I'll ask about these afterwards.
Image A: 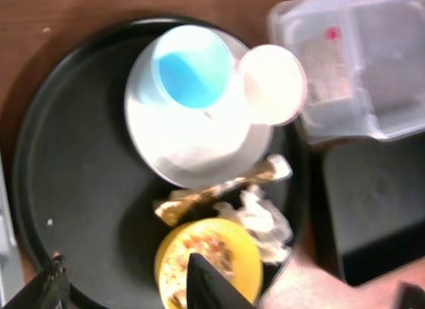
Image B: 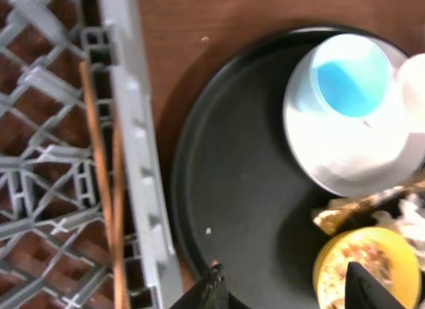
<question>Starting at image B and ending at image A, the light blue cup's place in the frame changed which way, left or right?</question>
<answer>Left.</answer>
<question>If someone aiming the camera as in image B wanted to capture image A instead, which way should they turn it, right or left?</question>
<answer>Right.</answer>
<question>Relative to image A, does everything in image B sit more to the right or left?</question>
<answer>Right.</answer>
